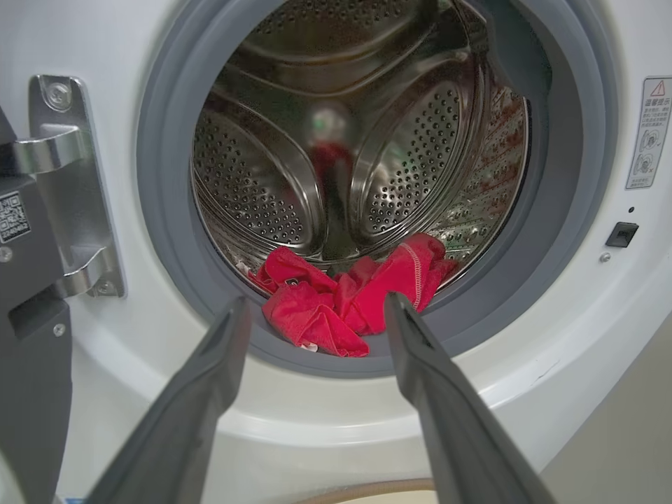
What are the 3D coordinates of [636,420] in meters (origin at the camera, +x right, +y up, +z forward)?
(0.580, -0.326, 0.656)

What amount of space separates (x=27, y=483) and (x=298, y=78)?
45.0 centimetres

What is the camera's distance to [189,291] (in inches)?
9.12

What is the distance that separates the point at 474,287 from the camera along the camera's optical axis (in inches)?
12.77

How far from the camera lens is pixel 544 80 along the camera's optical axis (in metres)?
0.232

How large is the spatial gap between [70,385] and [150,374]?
7.7 centimetres

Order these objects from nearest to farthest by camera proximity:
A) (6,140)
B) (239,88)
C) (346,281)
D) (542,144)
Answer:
1. (6,140)
2. (542,144)
3. (346,281)
4. (239,88)

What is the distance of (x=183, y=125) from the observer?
17.7cm

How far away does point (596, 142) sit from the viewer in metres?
0.219

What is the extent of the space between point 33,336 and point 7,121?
101 millimetres

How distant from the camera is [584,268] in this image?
28.0 centimetres

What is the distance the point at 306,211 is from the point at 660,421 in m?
0.802

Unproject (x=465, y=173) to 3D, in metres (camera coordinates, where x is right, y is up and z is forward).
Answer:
(0.201, 0.123, 0.534)

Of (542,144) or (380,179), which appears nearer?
(542,144)

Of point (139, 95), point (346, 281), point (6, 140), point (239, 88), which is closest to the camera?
point (6, 140)

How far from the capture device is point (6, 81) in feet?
0.484

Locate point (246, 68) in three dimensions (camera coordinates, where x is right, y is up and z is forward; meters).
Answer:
(-0.116, 0.237, 0.430)

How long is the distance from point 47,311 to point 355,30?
1.372ft

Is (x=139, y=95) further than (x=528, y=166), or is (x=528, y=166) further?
(x=528, y=166)

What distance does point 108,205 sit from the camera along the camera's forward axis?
0.189 m

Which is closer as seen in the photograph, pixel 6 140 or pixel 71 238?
pixel 6 140

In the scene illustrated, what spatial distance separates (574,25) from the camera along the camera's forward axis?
179mm

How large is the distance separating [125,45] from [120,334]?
18.6 cm
